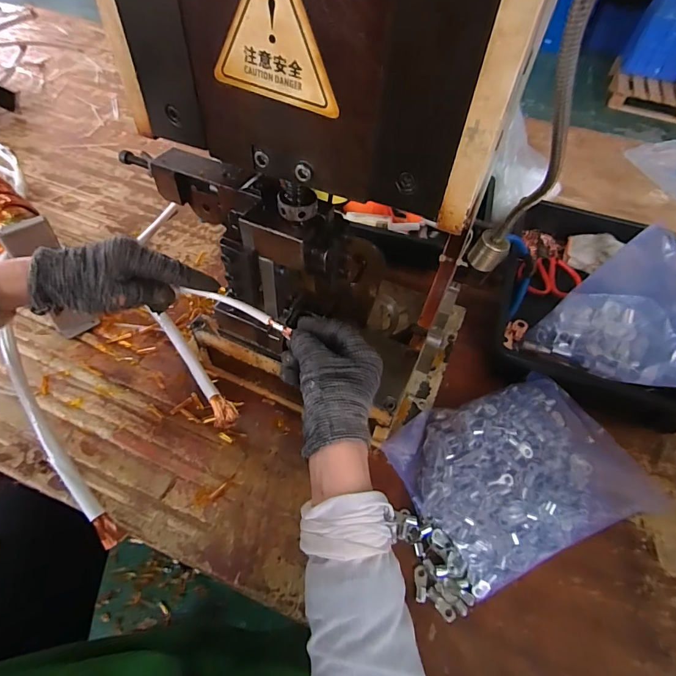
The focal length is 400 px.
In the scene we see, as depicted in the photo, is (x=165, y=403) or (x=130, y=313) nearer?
(x=165, y=403)

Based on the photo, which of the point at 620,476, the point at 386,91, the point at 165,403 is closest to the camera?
the point at 386,91

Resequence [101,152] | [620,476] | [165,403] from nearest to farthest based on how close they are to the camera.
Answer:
[620,476] → [165,403] → [101,152]

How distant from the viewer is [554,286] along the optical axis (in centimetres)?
60.7

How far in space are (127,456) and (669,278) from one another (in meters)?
0.608

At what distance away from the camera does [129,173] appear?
0.761m

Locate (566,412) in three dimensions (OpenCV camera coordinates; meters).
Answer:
(0.257, 0.084, 0.450)

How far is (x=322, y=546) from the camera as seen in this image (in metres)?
0.266

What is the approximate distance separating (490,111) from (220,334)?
33.1 centimetres

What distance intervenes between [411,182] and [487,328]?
1.270 ft

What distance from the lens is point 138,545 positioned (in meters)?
0.986

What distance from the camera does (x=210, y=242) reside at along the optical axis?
0.656 meters

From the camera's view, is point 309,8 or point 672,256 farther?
point 672,256

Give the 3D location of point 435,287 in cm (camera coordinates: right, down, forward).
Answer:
(10.6, -5.6, 43.5)

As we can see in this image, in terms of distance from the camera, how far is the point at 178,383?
0.486 metres

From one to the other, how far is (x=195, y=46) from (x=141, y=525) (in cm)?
39.8

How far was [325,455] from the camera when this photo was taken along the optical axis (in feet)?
0.963

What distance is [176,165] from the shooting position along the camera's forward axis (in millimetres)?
339

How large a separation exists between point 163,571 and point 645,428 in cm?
101.7

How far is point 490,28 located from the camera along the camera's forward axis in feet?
0.530

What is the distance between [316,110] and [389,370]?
0.867ft

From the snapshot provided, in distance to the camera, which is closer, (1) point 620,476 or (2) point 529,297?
(1) point 620,476

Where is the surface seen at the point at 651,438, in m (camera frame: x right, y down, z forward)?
(0.362, 0.116, 0.464)
